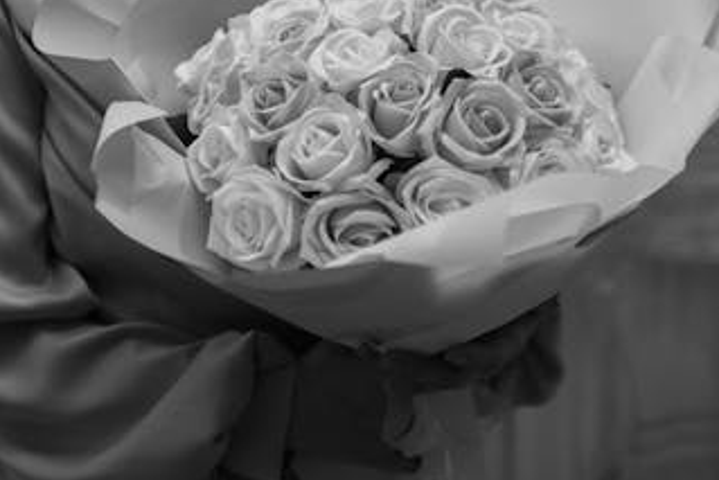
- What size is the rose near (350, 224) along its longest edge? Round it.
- 6 cm
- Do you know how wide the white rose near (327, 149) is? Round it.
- 6 cm
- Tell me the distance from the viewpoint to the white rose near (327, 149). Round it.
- 107 cm
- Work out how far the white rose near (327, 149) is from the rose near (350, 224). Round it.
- 5 cm
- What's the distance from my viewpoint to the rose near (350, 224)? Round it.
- 107 cm
